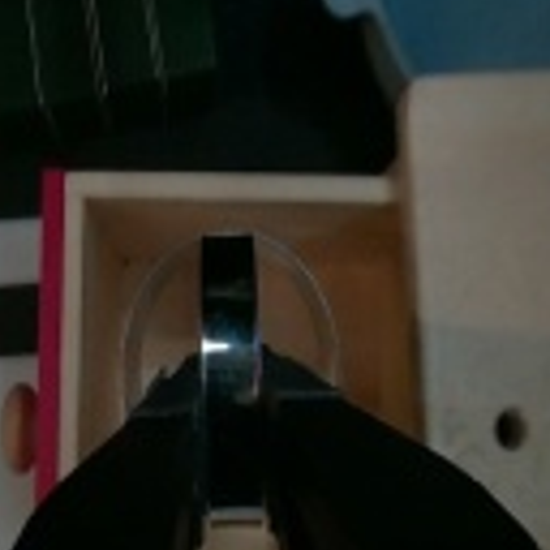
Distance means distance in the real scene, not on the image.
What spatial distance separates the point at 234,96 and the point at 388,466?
0.23m

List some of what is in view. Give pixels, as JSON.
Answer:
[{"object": "metal cutter", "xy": [221, 311]}]

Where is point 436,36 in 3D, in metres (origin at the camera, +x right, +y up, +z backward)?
(0.071, 0.080, -0.316)

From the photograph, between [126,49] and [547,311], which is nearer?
[547,311]

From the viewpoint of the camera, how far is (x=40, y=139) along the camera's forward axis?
0.27 meters

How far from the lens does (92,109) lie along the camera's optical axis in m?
0.27

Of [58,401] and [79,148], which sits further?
[79,148]

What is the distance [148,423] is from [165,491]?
20 millimetres

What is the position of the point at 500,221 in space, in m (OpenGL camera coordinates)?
(0.061, 0.011, -0.193)

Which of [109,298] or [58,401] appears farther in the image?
[109,298]

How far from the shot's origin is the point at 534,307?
0.626 feet

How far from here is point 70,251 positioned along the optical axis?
19.1 cm

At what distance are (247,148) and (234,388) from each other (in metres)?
0.18

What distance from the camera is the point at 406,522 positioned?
0.263 feet

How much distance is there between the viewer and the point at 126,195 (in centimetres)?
19.3

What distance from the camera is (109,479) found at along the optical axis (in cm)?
8.8

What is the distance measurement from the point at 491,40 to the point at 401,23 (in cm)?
4.2

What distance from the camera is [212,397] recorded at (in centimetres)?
12.1
